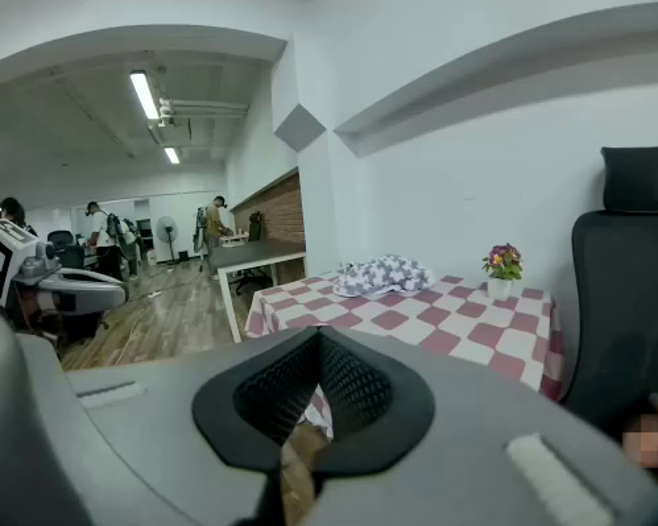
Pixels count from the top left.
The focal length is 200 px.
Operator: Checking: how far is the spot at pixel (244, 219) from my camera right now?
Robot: 4.032 m.
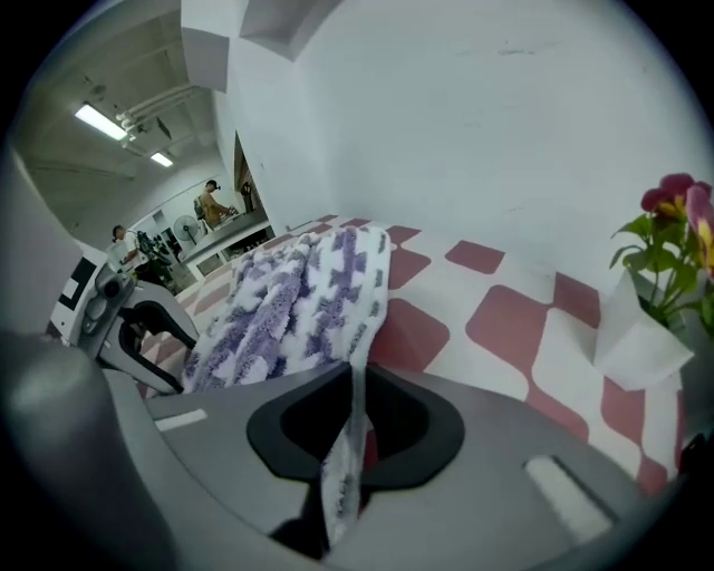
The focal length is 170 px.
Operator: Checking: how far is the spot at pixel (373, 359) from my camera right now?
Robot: 0.126 m.
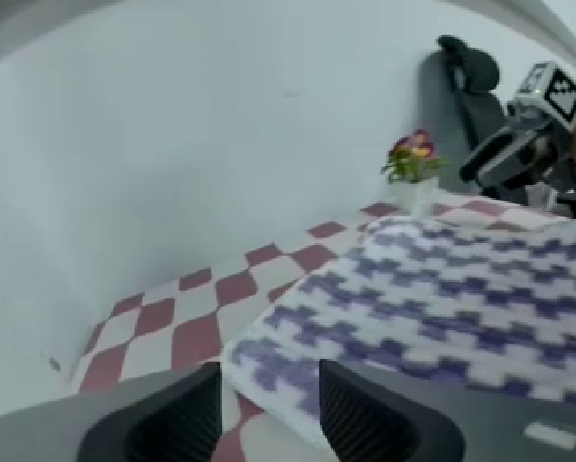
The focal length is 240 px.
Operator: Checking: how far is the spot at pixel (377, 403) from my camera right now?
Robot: 0.068 m.
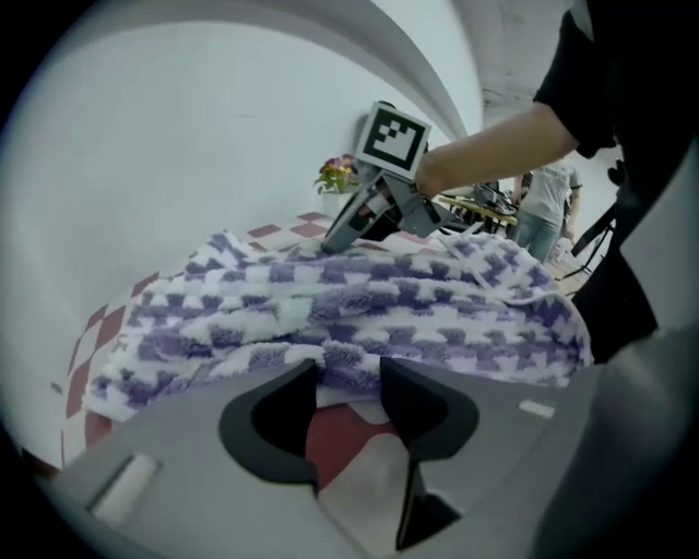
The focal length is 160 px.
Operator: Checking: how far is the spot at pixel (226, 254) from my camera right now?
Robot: 0.192 m.
